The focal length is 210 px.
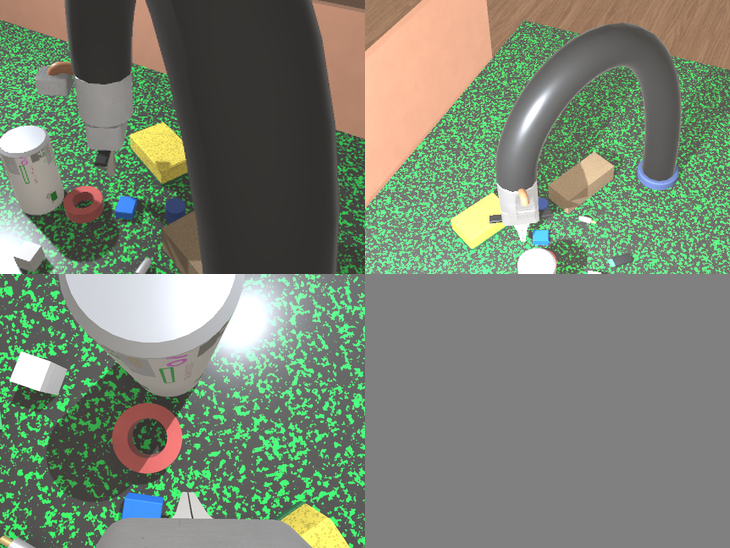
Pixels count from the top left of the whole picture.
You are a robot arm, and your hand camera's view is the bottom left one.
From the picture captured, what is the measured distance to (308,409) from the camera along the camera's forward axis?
7.59 inches

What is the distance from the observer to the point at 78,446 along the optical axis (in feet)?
0.617

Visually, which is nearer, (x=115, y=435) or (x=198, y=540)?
(x=198, y=540)

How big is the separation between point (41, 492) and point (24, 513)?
0.88 inches

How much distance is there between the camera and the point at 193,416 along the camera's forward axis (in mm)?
191

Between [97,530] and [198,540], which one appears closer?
[198,540]

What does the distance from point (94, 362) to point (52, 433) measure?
72mm

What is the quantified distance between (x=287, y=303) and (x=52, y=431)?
243mm

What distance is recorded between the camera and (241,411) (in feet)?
0.629

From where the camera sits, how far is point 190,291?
0.071 meters

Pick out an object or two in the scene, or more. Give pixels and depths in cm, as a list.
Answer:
- block [142, 506]: 17.1 cm
- can [155, 322]: 7.0 cm

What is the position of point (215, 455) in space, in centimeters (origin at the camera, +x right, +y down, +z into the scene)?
(3.0, 3.9, 18.9)

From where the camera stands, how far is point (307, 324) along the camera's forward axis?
0.197 meters

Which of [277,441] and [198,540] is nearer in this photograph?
[198,540]

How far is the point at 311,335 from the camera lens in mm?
196

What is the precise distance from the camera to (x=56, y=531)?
0.184 m

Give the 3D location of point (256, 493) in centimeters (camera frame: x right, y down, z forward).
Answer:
(6.5, 7.3, 18.8)
